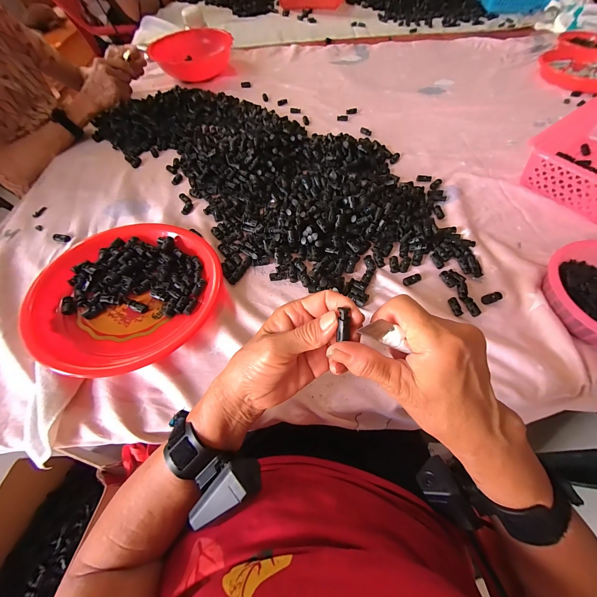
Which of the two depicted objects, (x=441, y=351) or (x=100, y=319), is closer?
(x=441, y=351)

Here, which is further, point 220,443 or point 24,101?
point 24,101

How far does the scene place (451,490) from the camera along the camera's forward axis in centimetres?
22.1

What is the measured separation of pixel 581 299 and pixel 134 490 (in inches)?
22.79

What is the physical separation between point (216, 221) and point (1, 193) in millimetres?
737

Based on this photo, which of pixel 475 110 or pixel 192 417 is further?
pixel 475 110

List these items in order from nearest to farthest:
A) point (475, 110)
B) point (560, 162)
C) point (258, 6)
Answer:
point (560, 162), point (475, 110), point (258, 6)

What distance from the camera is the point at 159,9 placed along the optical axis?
1047mm

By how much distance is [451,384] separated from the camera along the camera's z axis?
0.18m

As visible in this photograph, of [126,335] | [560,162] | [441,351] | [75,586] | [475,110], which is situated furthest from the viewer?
[475,110]

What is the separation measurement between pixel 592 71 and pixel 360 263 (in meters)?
0.91

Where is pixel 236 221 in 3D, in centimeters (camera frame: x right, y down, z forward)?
(-11.2, -13.8, 47.3)

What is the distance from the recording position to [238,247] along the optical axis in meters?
0.44

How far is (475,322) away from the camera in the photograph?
376 millimetres

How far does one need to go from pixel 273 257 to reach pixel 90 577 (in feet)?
1.28

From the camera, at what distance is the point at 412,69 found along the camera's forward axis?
0.75 meters

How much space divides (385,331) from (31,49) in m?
1.12

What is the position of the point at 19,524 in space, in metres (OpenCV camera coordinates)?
(-0.624, 0.505, 0.585)

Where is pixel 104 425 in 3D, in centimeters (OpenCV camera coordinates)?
(-23.3, 15.3, 31.5)

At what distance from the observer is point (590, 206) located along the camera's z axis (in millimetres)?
439

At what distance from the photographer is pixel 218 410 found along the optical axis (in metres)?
0.23

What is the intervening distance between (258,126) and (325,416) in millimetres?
595

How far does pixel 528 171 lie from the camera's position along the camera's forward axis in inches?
19.22
